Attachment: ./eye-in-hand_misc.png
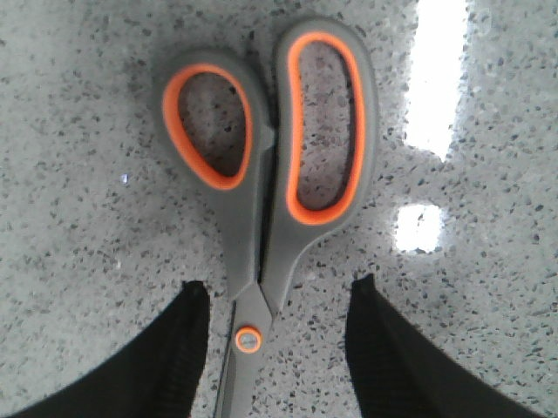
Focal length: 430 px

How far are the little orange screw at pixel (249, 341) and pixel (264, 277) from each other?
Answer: That's roughly 29 millimeters.
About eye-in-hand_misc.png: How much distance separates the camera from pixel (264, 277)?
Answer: About 163 millimeters.
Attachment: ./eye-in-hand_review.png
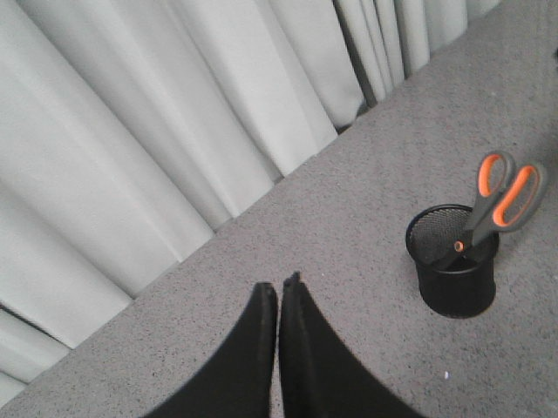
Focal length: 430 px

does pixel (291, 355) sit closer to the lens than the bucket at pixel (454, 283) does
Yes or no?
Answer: yes
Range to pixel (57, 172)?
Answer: Somewhere near 511 millimeters.
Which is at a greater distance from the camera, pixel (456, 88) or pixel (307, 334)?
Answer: Pixel (456, 88), I'd say.
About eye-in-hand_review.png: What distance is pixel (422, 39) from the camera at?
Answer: Estimated at 801 millimeters.
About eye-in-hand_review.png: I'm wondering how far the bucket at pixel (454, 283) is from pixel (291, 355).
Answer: The distance is about 389 millimeters.
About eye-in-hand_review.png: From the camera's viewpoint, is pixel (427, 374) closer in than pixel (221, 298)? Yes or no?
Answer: yes
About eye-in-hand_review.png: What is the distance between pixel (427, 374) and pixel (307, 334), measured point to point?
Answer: 427 millimeters or so.
